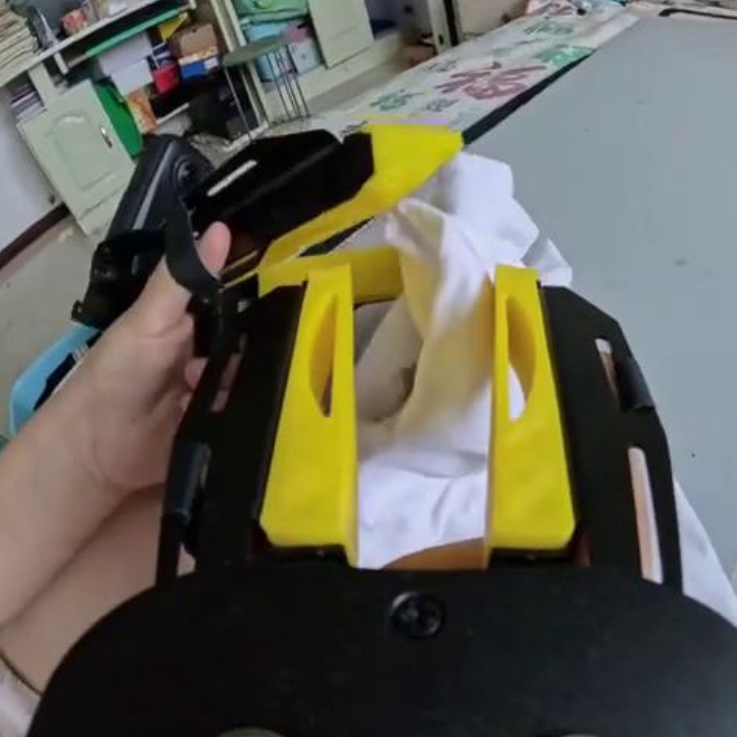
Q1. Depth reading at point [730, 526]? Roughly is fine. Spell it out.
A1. twenty-seven centimetres

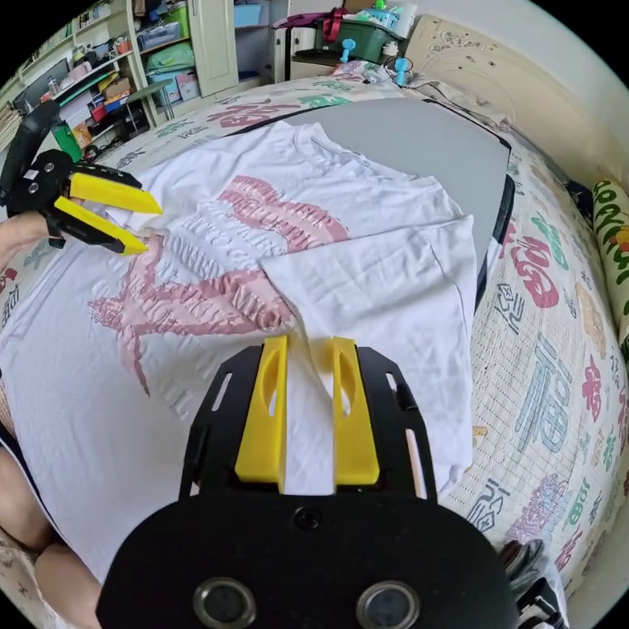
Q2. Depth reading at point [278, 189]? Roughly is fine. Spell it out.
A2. thirty-four centimetres

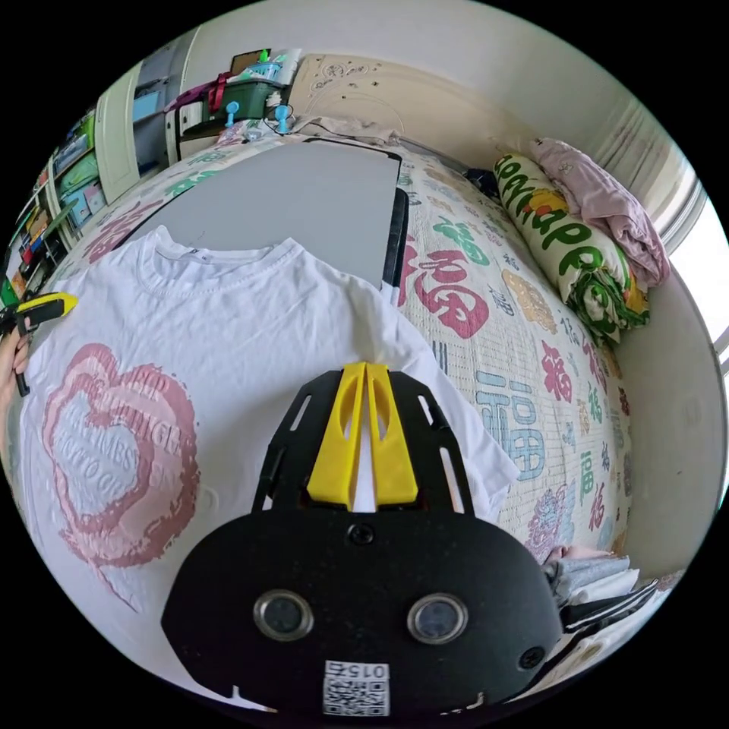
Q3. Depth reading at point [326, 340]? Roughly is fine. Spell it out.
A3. twenty-four centimetres

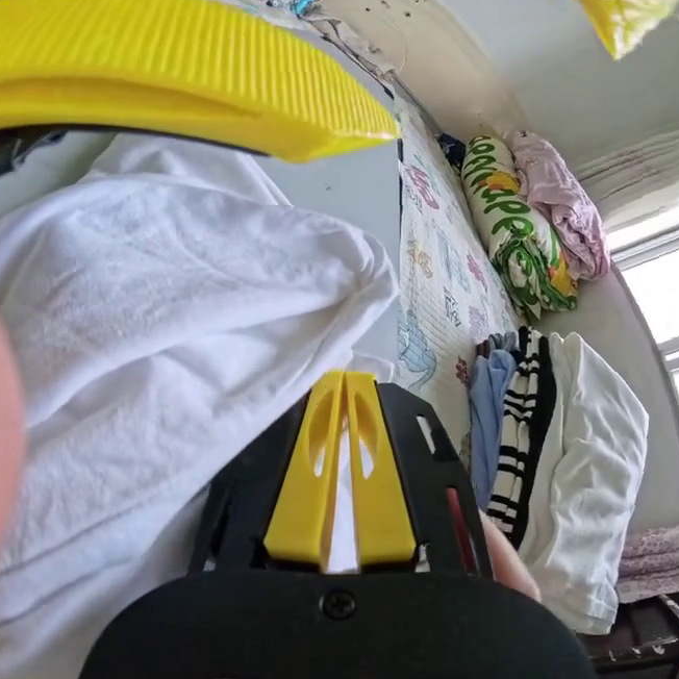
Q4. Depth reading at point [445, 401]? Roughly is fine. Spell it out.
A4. forty-three centimetres

